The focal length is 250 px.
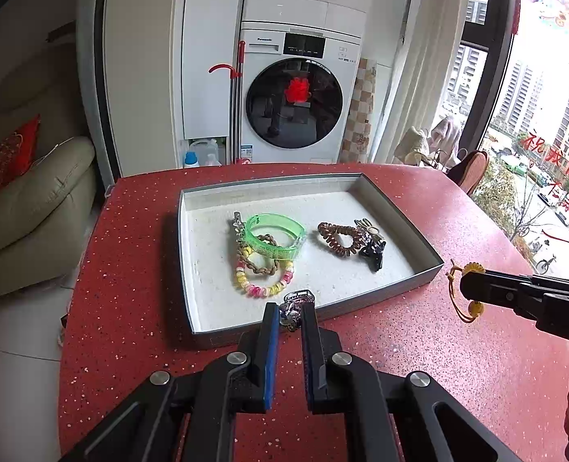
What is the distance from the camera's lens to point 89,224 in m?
0.839

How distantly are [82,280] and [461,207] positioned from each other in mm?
681

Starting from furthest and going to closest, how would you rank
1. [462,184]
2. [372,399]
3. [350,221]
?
1. [462,184]
2. [350,221]
3. [372,399]

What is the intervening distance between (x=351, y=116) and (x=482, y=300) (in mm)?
1414

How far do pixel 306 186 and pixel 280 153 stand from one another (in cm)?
100.2

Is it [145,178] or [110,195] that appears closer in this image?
[110,195]

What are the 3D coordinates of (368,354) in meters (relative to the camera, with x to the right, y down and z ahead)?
(0.081, 0.119, 0.212)

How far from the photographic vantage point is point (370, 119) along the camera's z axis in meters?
1.341

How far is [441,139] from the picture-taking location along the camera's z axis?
81.6cm

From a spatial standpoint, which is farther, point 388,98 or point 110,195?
point 388,98

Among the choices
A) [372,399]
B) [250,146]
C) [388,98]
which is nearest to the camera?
[372,399]

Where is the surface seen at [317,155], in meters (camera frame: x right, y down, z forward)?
(0.186, -0.436, 1.392)

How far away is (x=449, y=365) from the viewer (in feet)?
0.654

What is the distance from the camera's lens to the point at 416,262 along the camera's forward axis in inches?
12.06

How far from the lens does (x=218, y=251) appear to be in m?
0.292

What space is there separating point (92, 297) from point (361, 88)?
1473 millimetres

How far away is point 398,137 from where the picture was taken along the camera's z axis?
119.1cm

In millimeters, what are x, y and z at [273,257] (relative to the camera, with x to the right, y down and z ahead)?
(-12, 28, 269)

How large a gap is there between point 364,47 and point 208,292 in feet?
4.940

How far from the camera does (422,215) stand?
401mm

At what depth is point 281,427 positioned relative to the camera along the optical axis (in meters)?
0.158

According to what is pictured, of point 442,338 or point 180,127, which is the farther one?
point 180,127

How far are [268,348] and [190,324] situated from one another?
125mm
